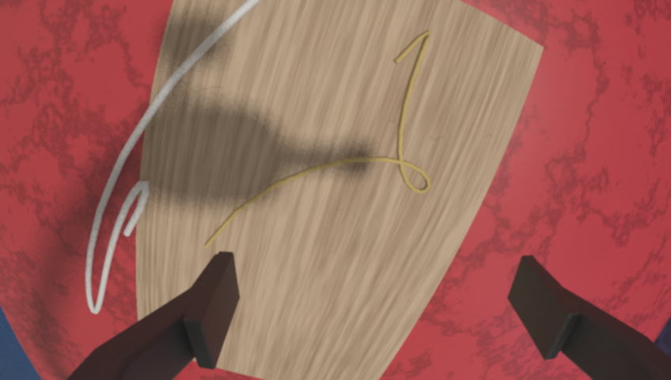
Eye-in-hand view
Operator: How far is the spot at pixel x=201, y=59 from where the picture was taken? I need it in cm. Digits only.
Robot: 20.7
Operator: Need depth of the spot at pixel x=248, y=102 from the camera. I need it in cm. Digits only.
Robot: 22.0
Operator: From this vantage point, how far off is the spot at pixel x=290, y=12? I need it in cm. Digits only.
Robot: 19.9
